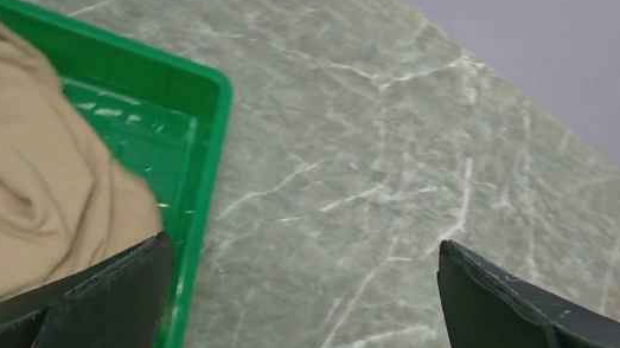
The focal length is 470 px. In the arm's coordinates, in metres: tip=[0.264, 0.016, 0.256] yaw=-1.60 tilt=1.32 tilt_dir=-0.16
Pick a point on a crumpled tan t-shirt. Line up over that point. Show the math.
Crumpled tan t-shirt: pixel (16, 167)
Where the gripper would land: (178, 319)
Gap right in the picture: about -0.114 m
Gap up in the picture: about 0.088 m
Picture right, in the arm's axes = (cos(yaw), sin(yaw)) = (cos(-1.60), sin(-1.60)) = (-0.029, -1.000)
Picture up, in the arm's axes = (-sin(yaw), cos(yaw)) = (1.000, -0.029)
Move = gap right * picture right + gap up * picture up = -0.114 * (-0.029, -1.000) + 0.088 * (1.000, -0.029) = (0.091, 0.111) m
Target = tip + move = (0.264, 0.016) + (0.091, 0.111) = (0.355, 0.127) m
Length of the move = sqrt(0.091^2 + 0.111^2) = 0.144 m
Lined up before the move (within 0.02 m)? 0.144 >= 0.02, so no
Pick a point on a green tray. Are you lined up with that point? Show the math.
Green tray: pixel (199, 143)
Where the gripper would land: (178, 319)
Gap right in the picture: about 0.004 m
Gap up in the picture: about 0.145 m
Picture right, in the arm's axes = (cos(yaw), sin(yaw)) = (cos(-1.60), sin(-1.60)) = (-0.029, -1.000)
Picture up, in the arm's axes = (-sin(yaw), cos(yaw)) = (1.000, -0.029)
Move = gap right * picture right + gap up * picture up = 0.004 * (-0.029, -1.000) + 0.145 * (1.000, -0.029) = (0.145, -0.008) m
Target = tip + move = (0.264, 0.016) + (0.145, -0.008) = (0.409, 0.008) m
Length of the move = sqrt(0.145^2 + (-0.008)^2) = 0.145 m
Lined up (within 0.02 m)? 0.145 >= 0.02, so no
